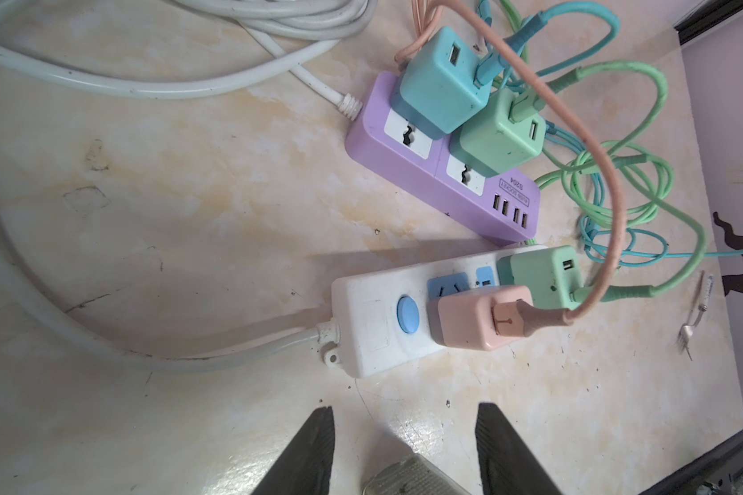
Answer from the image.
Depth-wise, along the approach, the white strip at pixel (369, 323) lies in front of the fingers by 6.7 cm.
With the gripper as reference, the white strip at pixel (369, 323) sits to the left.
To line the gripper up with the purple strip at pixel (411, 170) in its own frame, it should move 0.8 cm right and 4.6 cm up.
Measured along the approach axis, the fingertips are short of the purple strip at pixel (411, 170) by 13.5 cm.
